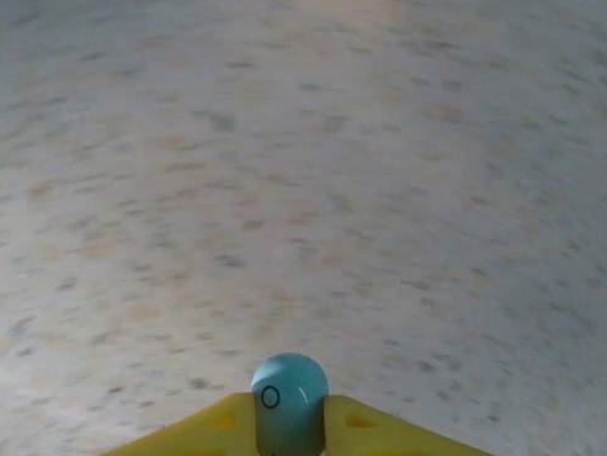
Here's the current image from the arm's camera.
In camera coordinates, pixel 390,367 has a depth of 150 mm.
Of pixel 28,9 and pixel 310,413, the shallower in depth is pixel 310,413.
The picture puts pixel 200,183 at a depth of 132 mm.
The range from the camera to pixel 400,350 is 150 mm.
